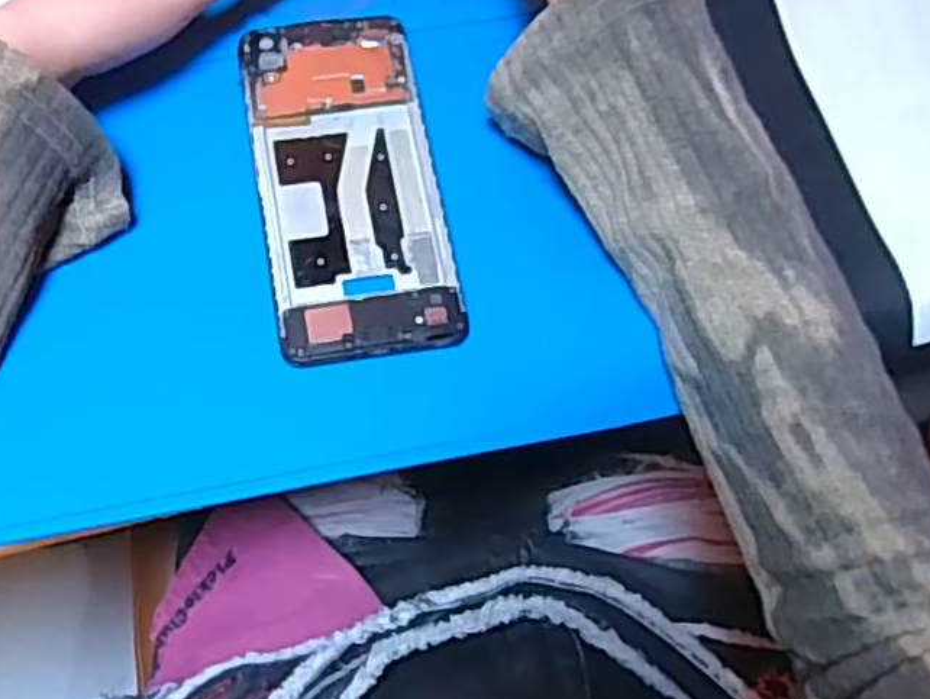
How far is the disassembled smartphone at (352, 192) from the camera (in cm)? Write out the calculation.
Opposite edges: (328, 21), (379, 358)
Physical size parallel to the image plane ≈ 13.6 cm
Apparent size = √((379 − 328)² + (358 − 21)²) = 341 px
Focal length ≈ 950 px
Distance from the camera = focal length × physical size ÷ apparent size = 950 × 13.6 ÷ 341 = 37.9 cm
